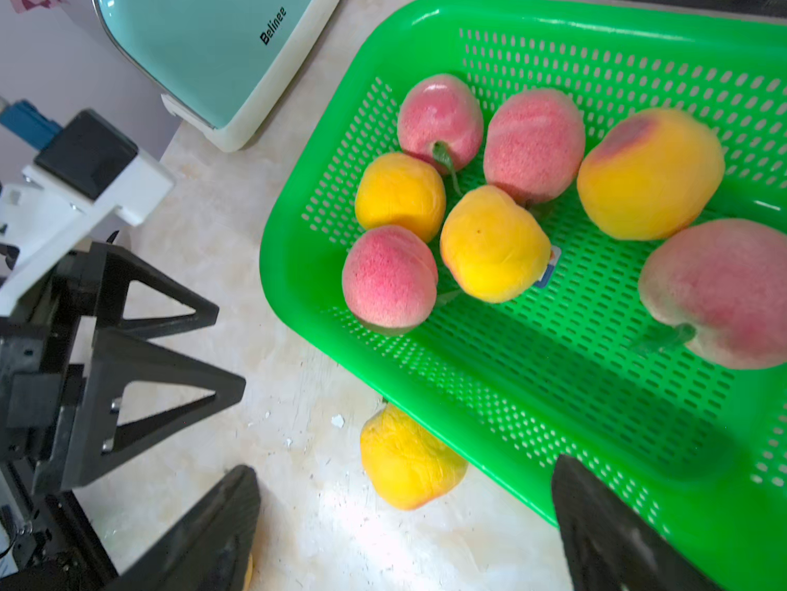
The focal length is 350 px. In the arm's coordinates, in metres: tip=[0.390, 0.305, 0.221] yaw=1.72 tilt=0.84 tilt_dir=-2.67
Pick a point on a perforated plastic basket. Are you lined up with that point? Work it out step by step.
Perforated plastic basket: pixel (765, 465)
Going straight down, the gripper lands at: (473, 448)
Gap right in the image ≈ 0.156 m
Gap up in the image ≈ -0.009 m
Image right, in the arm's axes = (cos(yaw), sin(yaw)) = (cos(1.72), sin(1.72)) = (-0.149, 0.989)
Image up, in the arm's axes = (-sin(yaw), cos(yaw)) = (-0.989, -0.149)
Move = gap right × image right + gap up × image up = 0.156 × (-0.149, 0.989) + (-0.009) × (-0.989, -0.149) = (-0.014, 0.156) m
Goal = tip + move = (0.390, 0.305) + (-0.014, 0.156) = (0.376, 0.461) m
Distance to move = √((-0.014)² + 0.156²) = 0.157 m
Lined up (within 0.02 m)? 0.157 ≥ 0.02, so no
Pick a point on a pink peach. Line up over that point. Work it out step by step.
Pink peach: pixel (734, 281)
Going straight down, the gripper lands at: (473, 448)
Gap right in the image ≈ 0.138 m
Gap up in the image ≈ 0.079 m
Image right, in the arm's axes = (cos(yaw), sin(yaw)) = (cos(1.72), sin(1.72)) = (-0.149, 0.989)
Image up, in the arm's axes = (-sin(yaw), cos(yaw)) = (-0.989, -0.149)
Move = gap right × image right + gap up × image up = 0.138 × (-0.149, 0.989) + 0.079 × (-0.989, -0.149) = (-0.099, 0.125) m
Goal = tip + move = (0.390, 0.305) + (-0.099, 0.125) = (0.291, 0.430) m
Distance to move = √((-0.099)² + 0.125²) = 0.159 m
Lined up already (within 0.02 m)? 0.159 ≥ 0.02, so no
